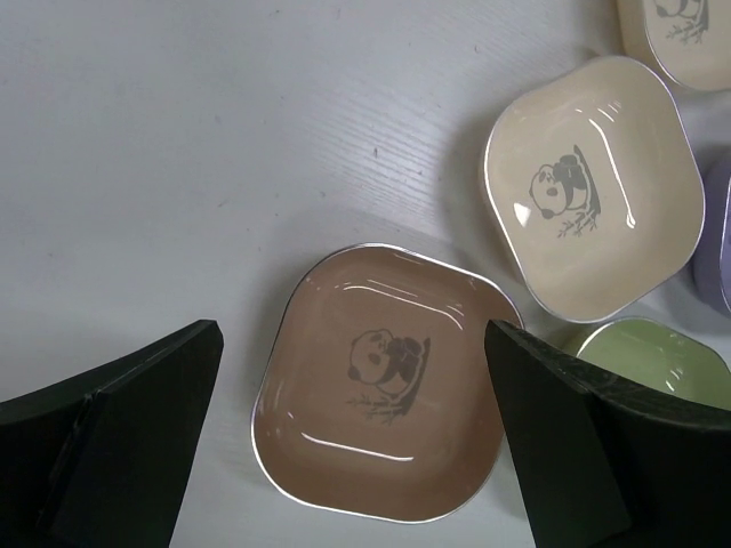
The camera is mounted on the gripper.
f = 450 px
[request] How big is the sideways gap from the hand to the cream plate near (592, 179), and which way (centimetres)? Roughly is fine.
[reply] Maybe 16 cm to the right.
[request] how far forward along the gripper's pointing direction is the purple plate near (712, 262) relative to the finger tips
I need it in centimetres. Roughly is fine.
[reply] 11 cm.
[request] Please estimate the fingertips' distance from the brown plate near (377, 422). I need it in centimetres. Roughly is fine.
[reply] 14 cm away.
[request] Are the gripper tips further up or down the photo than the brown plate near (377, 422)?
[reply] In the photo, the gripper tips appear further up.
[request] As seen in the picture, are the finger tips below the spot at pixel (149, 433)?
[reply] No.
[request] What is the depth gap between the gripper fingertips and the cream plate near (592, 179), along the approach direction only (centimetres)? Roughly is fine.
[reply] Roughly 16 cm.
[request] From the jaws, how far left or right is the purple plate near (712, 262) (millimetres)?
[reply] Roughly 237 mm to the right.
